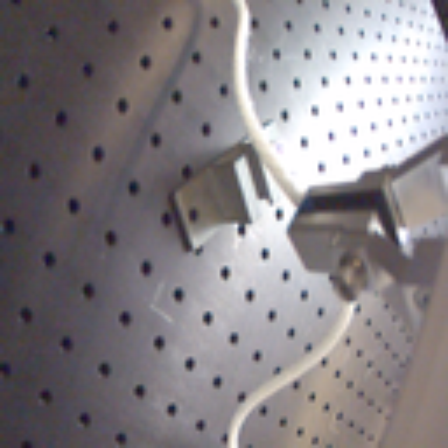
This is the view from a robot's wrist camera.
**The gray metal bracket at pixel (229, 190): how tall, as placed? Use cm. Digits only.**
2.9

